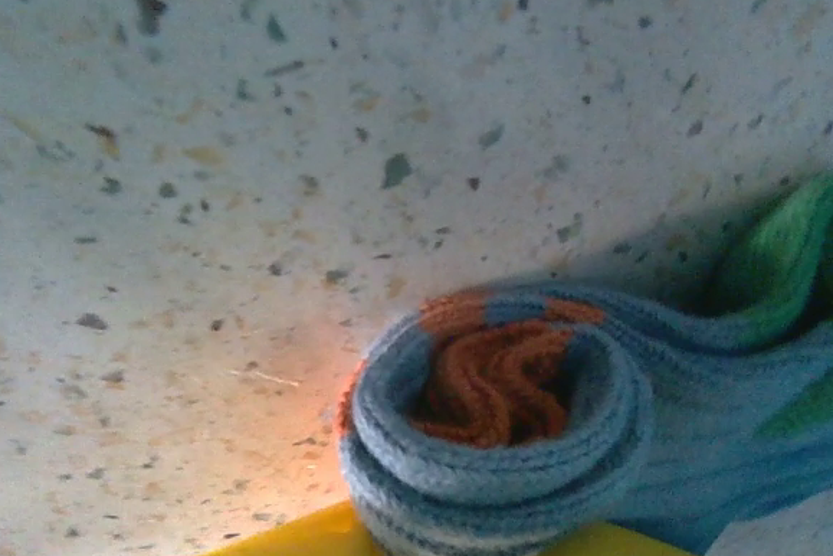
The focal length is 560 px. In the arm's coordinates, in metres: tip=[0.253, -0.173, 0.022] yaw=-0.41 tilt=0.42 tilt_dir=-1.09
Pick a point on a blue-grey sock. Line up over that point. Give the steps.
Blue-grey sock: pixel (492, 457)
Spot straight below the gripper: (449, 526)
Offset right in the picture ≈ 0.003 m
Offset up in the picture ≈ 0.032 m
Picture right, in the arm's axes = (cos(yaw), sin(yaw)) = (cos(-0.41), sin(-0.41)) = (0.917, -0.399)
Picture up, in the arm's axes = (-sin(yaw), cos(yaw)) = (0.399, 0.917)
Move = offset right × picture right + offset up × picture up = 0.003 × (0.917, -0.399) + 0.032 × (0.399, 0.917) = (0.016, 0.028) m
Goal = tip + move = (0.253, -0.173) + (0.016, 0.028) = (0.269, -0.145) m
Length of the move = √(0.016² + 0.028²) = 0.032 m
Lined up before moving (within 0.02 m)? 0.032 ≥ 0.02, so no
